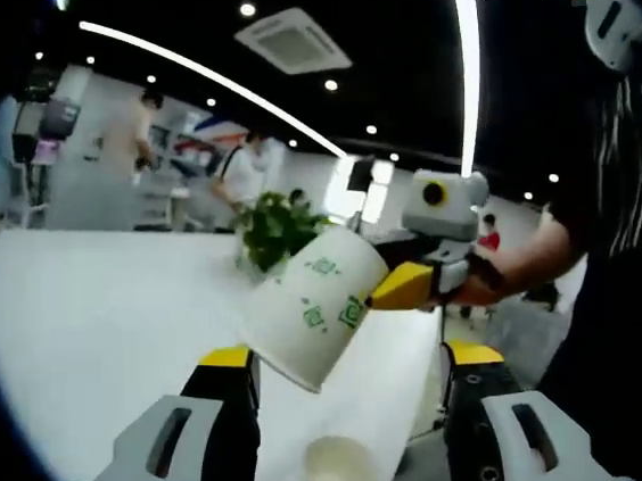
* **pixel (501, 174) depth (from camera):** 3785 millimetres
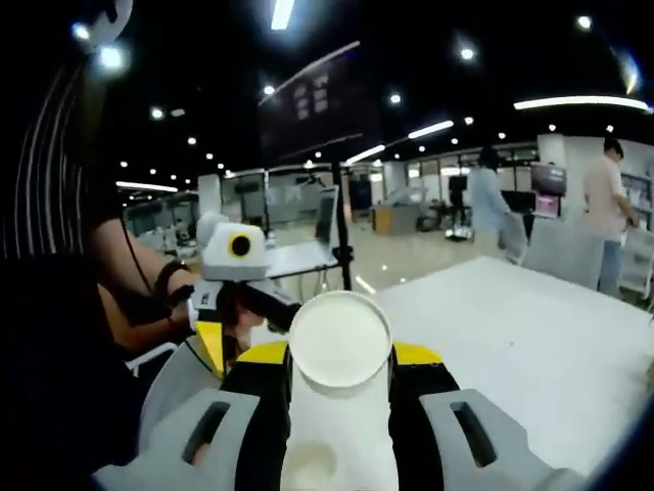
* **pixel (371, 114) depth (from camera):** 496 millimetres
